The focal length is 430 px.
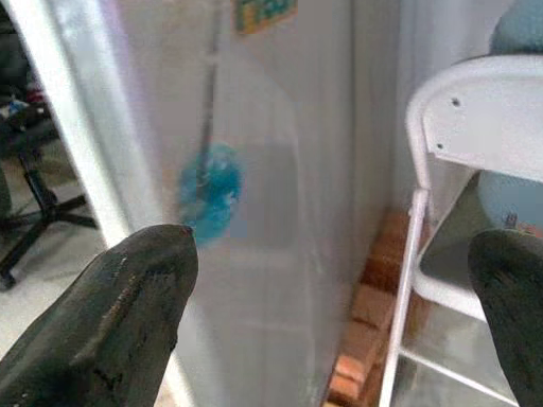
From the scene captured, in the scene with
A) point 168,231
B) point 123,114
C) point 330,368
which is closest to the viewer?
point 168,231

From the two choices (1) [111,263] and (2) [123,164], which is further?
(2) [123,164]

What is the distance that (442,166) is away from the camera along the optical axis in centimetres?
57.6

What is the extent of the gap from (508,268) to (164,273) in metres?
0.066

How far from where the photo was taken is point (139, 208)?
0.897ft

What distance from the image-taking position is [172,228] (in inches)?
3.77

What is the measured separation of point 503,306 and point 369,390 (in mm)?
806

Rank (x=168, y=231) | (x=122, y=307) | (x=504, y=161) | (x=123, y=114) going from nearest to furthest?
1. (x=122, y=307)
2. (x=168, y=231)
3. (x=123, y=114)
4. (x=504, y=161)

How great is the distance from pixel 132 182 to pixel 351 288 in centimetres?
65.6

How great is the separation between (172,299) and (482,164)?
1.693 ft

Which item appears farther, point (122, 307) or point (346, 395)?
point (346, 395)

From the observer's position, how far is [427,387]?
89.0cm

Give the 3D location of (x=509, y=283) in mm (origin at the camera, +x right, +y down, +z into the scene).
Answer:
(46, 16, 81)

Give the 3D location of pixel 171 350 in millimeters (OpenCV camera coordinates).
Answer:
(-20, 30, 88)

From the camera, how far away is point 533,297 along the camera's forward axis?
2.88 inches

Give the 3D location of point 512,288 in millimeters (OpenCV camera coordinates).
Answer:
(46, 16, 79)

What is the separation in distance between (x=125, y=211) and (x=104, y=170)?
0.029 metres

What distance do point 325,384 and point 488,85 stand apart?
1.985 feet

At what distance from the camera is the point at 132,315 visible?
68 mm

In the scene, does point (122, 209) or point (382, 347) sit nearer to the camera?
point (122, 209)

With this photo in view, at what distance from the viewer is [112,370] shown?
6.3 centimetres

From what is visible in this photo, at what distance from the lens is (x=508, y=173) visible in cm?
50.3

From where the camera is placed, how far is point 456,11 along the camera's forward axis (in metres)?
0.840
